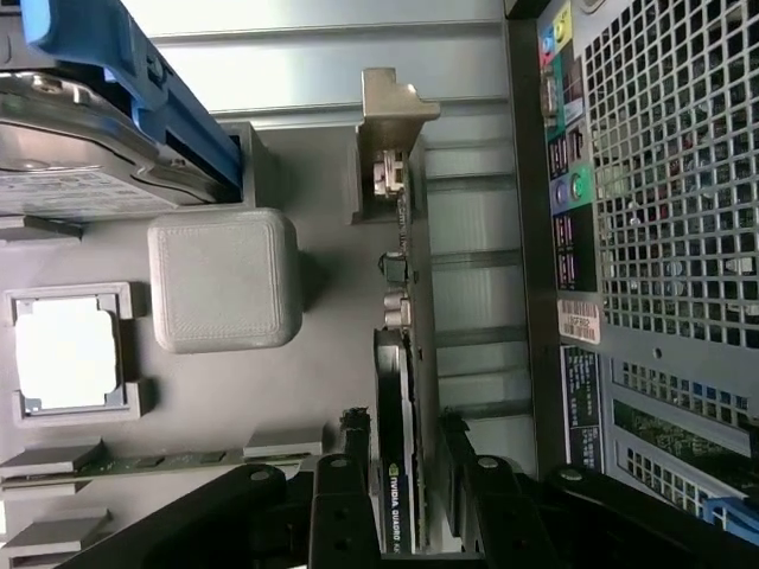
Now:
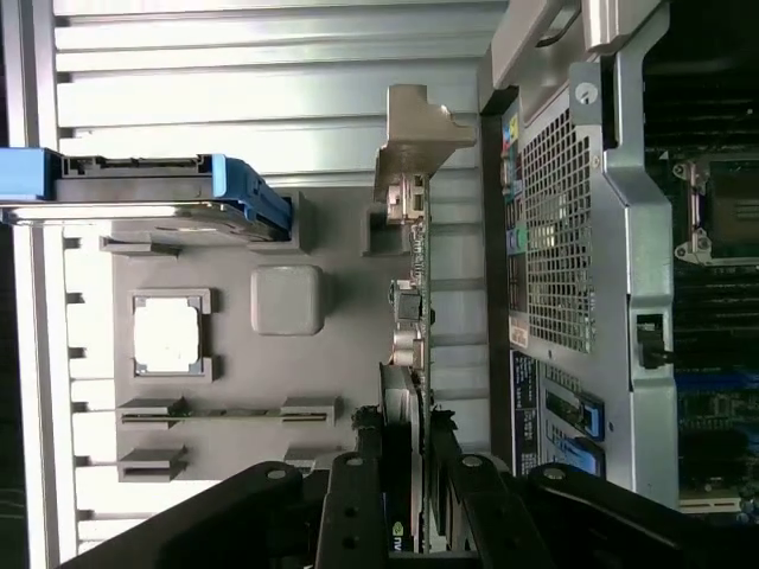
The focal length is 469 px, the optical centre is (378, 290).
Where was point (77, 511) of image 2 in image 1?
out of view
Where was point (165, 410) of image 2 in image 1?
[70, 466]
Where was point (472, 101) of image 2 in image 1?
[494, 3]
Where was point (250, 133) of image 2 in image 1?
[180, 57]
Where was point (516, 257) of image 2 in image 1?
[571, 215]
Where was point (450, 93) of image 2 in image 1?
out of view
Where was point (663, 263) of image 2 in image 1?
out of view
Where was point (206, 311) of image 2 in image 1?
[127, 314]
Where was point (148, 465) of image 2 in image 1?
[48, 550]
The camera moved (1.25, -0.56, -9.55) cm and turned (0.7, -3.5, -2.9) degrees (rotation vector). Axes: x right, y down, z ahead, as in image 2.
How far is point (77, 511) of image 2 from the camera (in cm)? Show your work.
In image 1: out of view, so can't triangulate
Depth ≈ 34.3 cm
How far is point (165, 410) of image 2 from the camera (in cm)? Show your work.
In image 1: (70, 466)
Lens distortion: small
Corrected for the turn = (70, 466) rotated by (-0.7, 3.5, 2.9) degrees = (100, 451)
Parallax in x = 100 - 165 = -65 px
Pixels from centre = 100 - 378 = -278 px
Depth = (focal length × move right - pixels from centre × move ahead) / parallax = (469 × 1.25 - (-278) × (-9.55)) / (-65) = (586.25 - 2654.9) / (-65) = -2068.65 / (-65) = 31.8 cm
